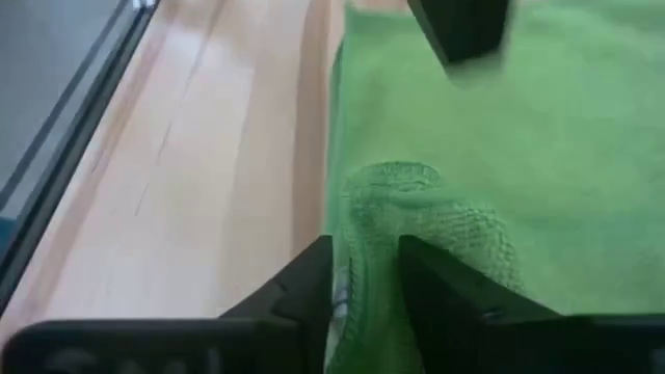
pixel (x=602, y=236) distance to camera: 11.0 centimetres.
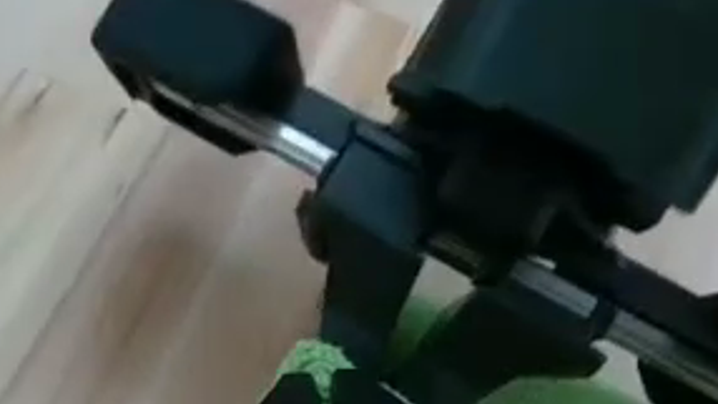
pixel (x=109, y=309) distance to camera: 21.5 centimetres.
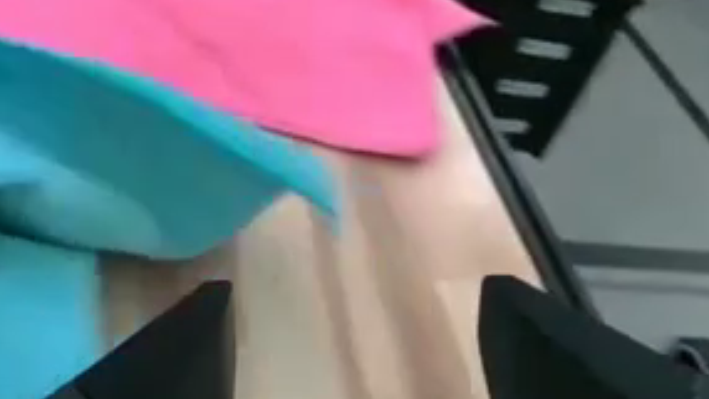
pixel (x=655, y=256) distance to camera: 176.3 centimetres.
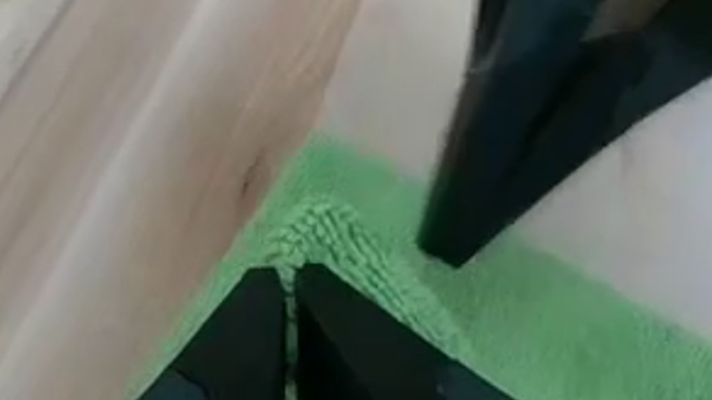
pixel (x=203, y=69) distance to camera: 21.1 centimetres.
